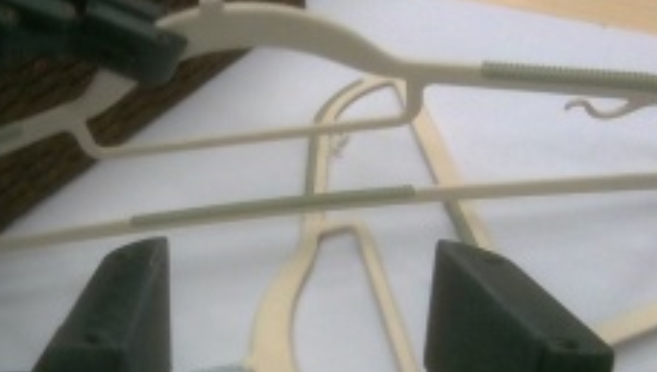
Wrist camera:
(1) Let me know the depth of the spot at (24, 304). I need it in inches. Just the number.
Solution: 13.4
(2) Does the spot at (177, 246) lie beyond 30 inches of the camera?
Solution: no
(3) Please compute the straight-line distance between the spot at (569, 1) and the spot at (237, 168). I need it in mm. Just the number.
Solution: 301
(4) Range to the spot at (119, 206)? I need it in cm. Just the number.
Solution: 39.2
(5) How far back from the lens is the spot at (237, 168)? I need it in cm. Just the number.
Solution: 40.2
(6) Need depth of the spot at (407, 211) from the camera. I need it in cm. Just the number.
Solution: 35.0
